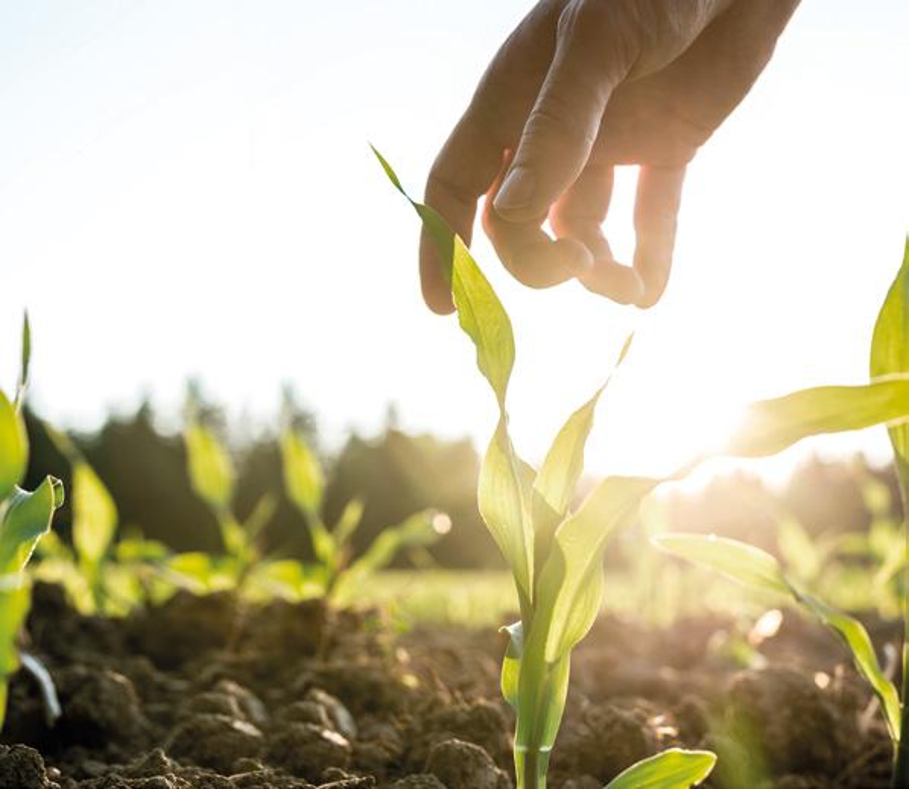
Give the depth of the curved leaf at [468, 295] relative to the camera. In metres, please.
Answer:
About 0.493m
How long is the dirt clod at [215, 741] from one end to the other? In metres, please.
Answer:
About 0.041m
